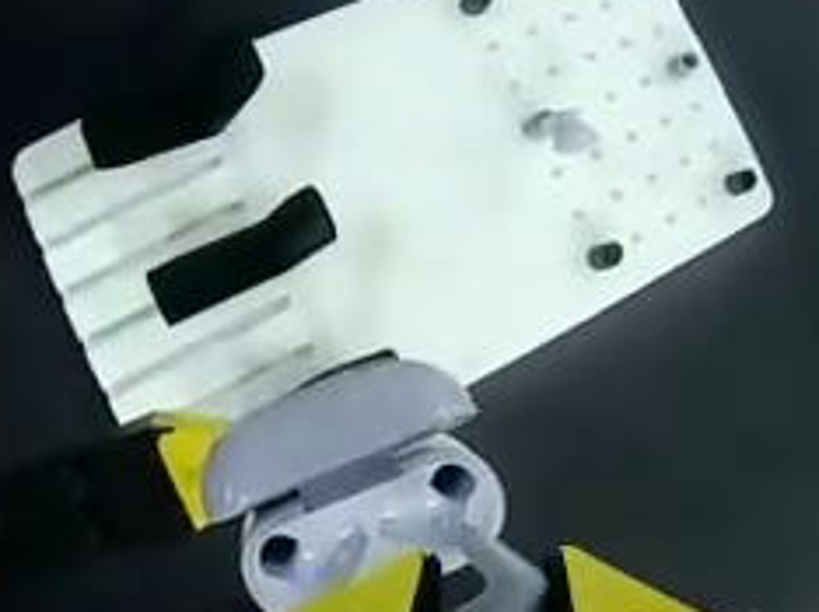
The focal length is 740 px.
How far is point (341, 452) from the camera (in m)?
0.111
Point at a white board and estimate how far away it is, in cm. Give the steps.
Location: (393, 106)
Endpoints: (315, 20), (477, 380)
Apparent size = √((477 - 315)² + (380 - 20)²) = 395 px
Real size ≈ 15.7 cm
Distance = focal length × real size / apparent size = 740 × 15.7 / 395 = 29.4 cm
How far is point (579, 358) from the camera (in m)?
0.307
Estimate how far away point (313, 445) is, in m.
0.110
